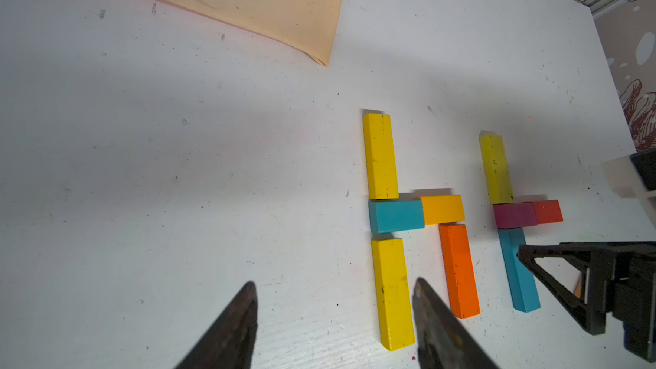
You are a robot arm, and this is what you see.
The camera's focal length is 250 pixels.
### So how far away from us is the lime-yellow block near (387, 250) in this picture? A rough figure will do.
approx. 25 cm

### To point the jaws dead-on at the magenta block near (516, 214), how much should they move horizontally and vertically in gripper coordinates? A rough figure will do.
right by 24 cm, down by 13 cm

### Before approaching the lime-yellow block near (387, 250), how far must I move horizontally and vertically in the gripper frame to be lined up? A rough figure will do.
right by 6 cm, down by 11 cm

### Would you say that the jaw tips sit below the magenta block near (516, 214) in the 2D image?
yes

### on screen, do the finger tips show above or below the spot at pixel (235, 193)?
below

